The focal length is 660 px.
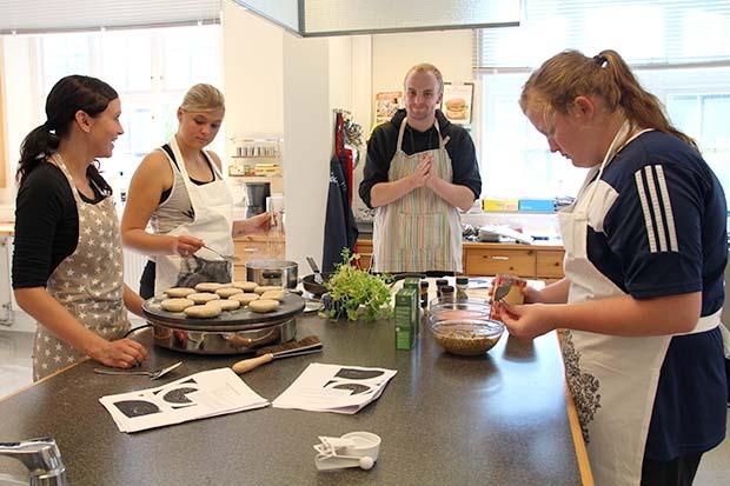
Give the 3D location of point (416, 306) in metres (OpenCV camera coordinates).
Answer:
(0.14, 0.17, 1.76)

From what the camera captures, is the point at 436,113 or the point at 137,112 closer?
the point at 436,113

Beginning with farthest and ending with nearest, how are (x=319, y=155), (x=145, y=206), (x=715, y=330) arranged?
(x=319, y=155)
(x=145, y=206)
(x=715, y=330)

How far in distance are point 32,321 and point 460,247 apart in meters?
3.86

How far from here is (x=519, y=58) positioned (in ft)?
15.0

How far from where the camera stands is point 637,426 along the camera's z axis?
1.30 meters

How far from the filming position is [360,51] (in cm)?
457

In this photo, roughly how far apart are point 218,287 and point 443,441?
0.91 meters

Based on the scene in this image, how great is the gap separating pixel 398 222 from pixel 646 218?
1824mm

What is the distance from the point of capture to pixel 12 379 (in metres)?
4.02

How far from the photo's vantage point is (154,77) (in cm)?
518

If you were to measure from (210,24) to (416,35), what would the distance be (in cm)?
154

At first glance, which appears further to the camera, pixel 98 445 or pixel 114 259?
pixel 114 259

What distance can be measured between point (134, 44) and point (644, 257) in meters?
4.89

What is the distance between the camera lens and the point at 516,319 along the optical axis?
54.3 inches

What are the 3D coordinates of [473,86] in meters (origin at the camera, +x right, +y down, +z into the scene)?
(0.77, -1.10, 4.63)

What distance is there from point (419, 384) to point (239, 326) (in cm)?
45

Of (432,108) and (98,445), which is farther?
(432,108)

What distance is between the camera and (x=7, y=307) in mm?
5090

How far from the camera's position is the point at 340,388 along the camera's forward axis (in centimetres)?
138

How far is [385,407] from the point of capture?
130 cm

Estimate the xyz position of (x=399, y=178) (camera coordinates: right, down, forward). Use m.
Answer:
(0.16, -0.29, 2.97)

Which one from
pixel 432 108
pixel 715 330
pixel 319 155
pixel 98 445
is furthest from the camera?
pixel 319 155
